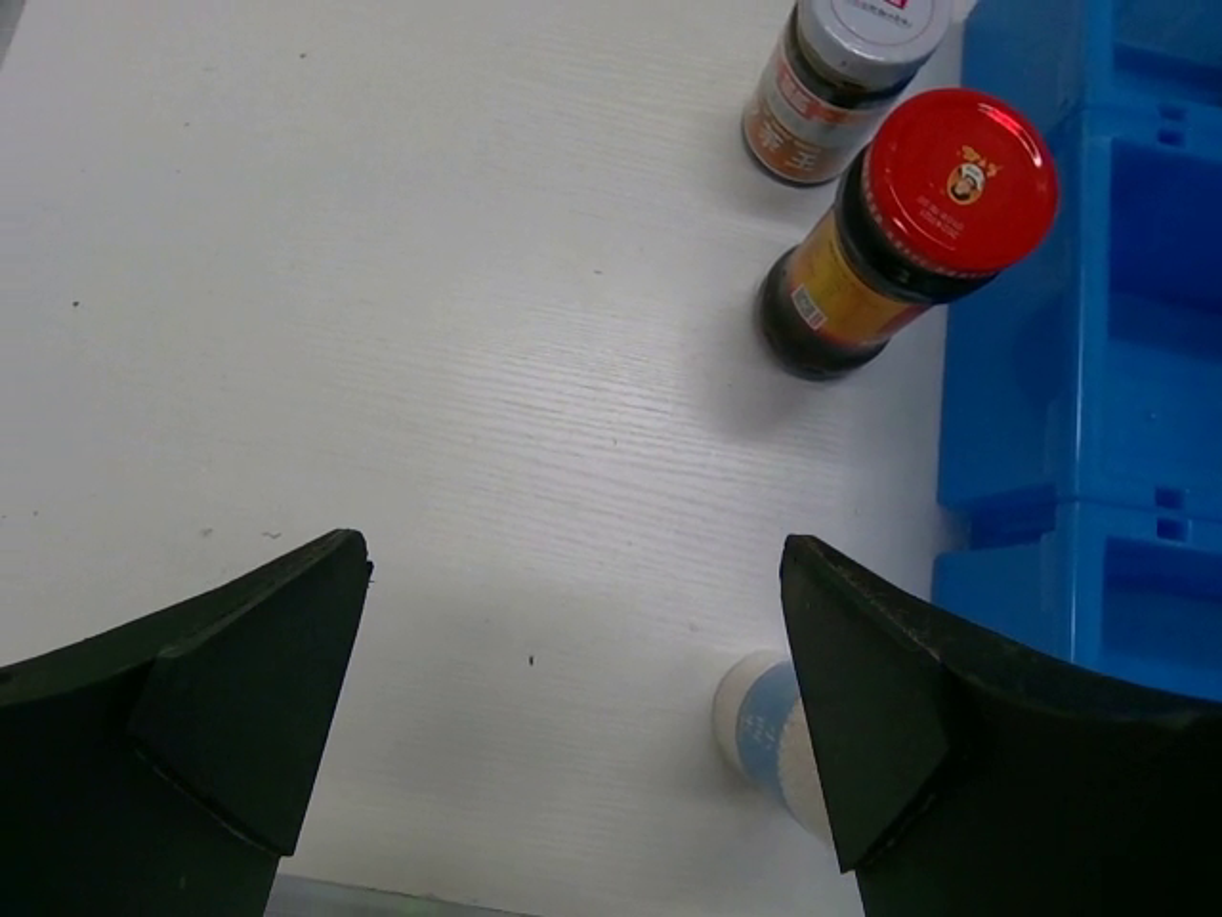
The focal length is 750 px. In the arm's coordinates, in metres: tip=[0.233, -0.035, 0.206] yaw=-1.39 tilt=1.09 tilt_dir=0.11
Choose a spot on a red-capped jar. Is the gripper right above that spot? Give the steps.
Red-capped jar: pixel (948, 199)
Where the gripper would land: (530, 588)
Gap right in the image ≈ 0.129 m
Gap up in the image ≈ 0.121 m
Image right, in the arm's axes = (cos(yaw), sin(yaw)) = (cos(-1.39), sin(-1.39)) = (0.180, -0.984)
Image up, in the arm's axes = (-sin(yaw), cos(yaw)) = (0.984, 0.180)
Move = gap right × image right + gap up × image up = 0.129 × (0.180, -0.984) + 0.121 × (0.984, 0.180) = (0.142, -0.105) m
Goal = tip + move = (0.233, -0.035) + (0.142, -0.105) = (0.375, -0.140) m
Length of the move = √(0.142² + (-0.105)²) = 0.177 m
Lined up (within 0.02 m)? 0.177 ≥ 0.02, so no
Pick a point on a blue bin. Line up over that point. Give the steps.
Blue bin: pixel (1024, 568)
Where the gripper would land: (530, 588)
Gap right in the image ≈ 0.184 m
Gap up in the image ≈ 0.005 m
Image right, in the arm's axes = (cos(yaw), sin(yaw)) = (cos(-1.39), sin(-1.39)) = (0.180, -0.984)
Image up, in the arm's axes = (-sin(yaw), cos(yaw)) = (0.984, 0.180)
Move = gap right × image right + gap up × image up = 0.184 × (0.180, -0.984) + 0.005 × (0.984, 0.180) = (0.038, -0.180) m
Goal = tip + move = (0.233, -0.035) + (0.038, -0.180) = (0.271, -0.215) m
Length of the move = √(0.038² + (-0.180)²) = 0.184 m
Lined up already (within 0.02 m)? 0.184 ≥ 0.02, so no
